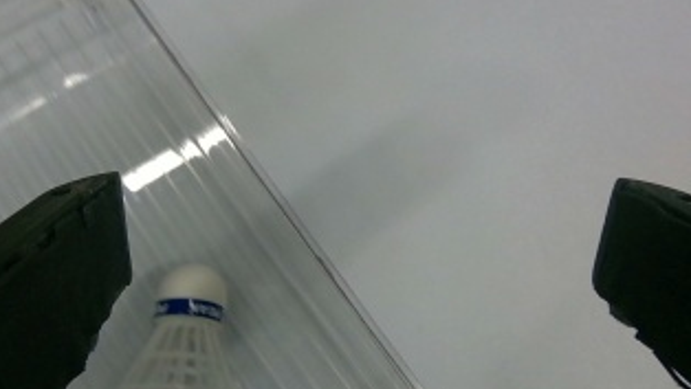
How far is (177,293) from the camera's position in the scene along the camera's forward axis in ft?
0.63

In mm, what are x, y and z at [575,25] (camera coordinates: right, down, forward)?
(123, -91, 259)

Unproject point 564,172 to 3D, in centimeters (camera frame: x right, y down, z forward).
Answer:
(10.6, -1.1, 23.9)

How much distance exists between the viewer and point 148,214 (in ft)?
0.65

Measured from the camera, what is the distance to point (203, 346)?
19.1 centimetres

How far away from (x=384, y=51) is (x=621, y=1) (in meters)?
0.14

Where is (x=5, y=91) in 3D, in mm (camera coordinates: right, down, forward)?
(-148, -45, 196)

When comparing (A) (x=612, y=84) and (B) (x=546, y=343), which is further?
(A) (x=612, y=84)

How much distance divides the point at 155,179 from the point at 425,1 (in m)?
0.16

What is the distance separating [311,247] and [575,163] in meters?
0.14

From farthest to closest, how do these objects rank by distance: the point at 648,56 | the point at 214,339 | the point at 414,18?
the point at 648,56
the point at 414,18
the point at 214,339

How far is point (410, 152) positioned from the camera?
226mm

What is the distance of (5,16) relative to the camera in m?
0.20

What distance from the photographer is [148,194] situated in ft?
0.65

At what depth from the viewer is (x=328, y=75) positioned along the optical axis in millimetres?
226

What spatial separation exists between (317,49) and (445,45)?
6.5cm

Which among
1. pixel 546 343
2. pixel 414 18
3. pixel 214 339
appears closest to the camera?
pixel 214 339

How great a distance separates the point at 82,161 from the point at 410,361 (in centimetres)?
16.3

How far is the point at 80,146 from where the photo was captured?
0.20 meters

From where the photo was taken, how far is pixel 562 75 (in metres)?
0.25

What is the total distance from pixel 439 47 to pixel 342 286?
0.421 ft

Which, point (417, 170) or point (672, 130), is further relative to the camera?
point (672, 130)

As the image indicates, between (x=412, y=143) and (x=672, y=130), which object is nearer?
(x=412, y=143)
